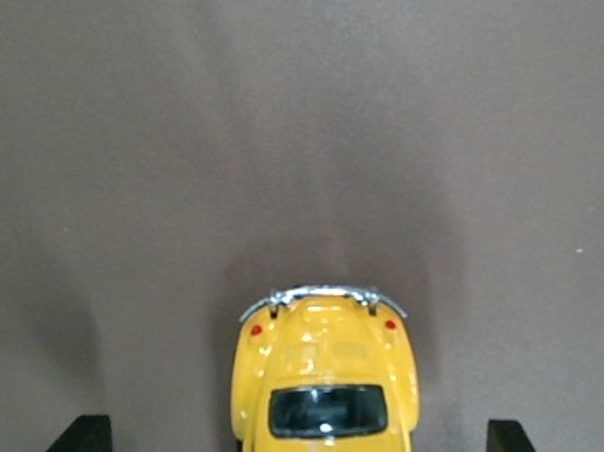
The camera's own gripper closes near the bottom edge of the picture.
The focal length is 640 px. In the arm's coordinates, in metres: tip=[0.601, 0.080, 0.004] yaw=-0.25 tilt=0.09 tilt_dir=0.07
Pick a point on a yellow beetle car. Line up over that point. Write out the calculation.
Yellow beetle car: at (322, 396)
Going straight down, the gripper lands at: (305, 434)
Offset right in the picture ≈ 0.004 m
Offset up in the picture ≈ 0.017 m
Picture right, in the arm's axes = (cos(yaw), sin(yaw)) = (cos(-0.25), sin(-0.25)) = (0.969, -0.247)
Picture up, in the arm's axes = (-sin(yaw), cos(yaw)) = (0.247, 0.969)
Move = offset right * picture right + offset up * picture up = 0.004 * (0.969, -0.247) + 0.017 * (0.247, 0.969) = (0.008, 0.015) m
Goal = tip + move = (0.601, 0.080) + (0.008, 0.015) = (0.609, 0.095) m
Length of the move = sqrt(0.008^2 + 0.015^2) = 0.017 m
Lined up already (within 0.02 m)? 0.017 < 0.02, so yes
